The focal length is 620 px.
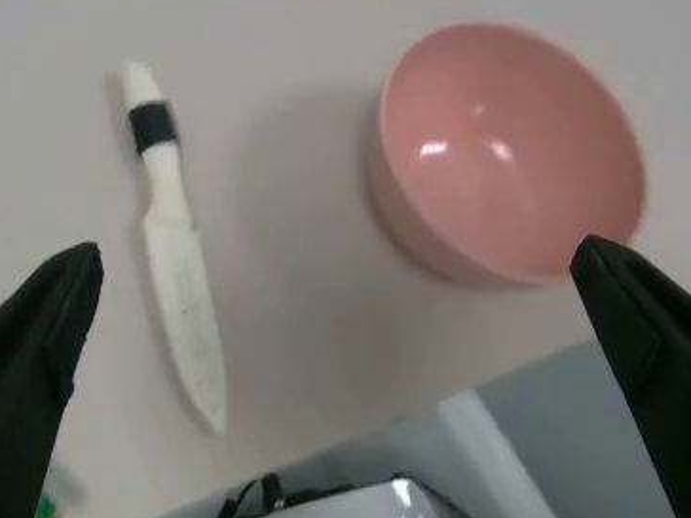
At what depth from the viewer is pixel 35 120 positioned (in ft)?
1.056

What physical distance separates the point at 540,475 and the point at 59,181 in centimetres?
95.6

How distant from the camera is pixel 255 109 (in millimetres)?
368

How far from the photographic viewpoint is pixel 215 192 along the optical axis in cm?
33.8

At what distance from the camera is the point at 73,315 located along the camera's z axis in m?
0.109

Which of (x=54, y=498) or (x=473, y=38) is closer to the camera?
(x=54, y=498)

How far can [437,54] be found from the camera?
35.0 centimetres

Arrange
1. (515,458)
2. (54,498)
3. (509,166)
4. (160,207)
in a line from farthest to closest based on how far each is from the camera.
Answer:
(515,458)
(509,166)
(160,207)
(54,498)

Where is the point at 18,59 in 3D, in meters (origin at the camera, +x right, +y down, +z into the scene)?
(-0.179, -0.109, 0.333)

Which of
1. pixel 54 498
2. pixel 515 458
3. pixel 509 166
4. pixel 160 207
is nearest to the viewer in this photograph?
pixel 54 498

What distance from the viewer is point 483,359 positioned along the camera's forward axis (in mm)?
350

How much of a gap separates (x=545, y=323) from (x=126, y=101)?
0.272 meters

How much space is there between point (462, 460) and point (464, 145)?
854 millimetres

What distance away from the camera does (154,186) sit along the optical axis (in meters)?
0.317

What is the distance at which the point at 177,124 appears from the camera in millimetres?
347

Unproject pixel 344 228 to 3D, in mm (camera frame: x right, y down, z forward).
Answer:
(-1, -17, 355)

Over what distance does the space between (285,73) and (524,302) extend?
0.655 feet

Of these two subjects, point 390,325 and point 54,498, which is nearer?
point 54,498

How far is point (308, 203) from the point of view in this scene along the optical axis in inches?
13.91

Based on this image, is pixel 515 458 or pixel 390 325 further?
pixel 515 458

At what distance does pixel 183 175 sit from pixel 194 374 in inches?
4.41

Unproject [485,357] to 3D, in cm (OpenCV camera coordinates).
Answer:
(7.8, 5.6, 35.1)

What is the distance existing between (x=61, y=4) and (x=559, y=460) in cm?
91.9
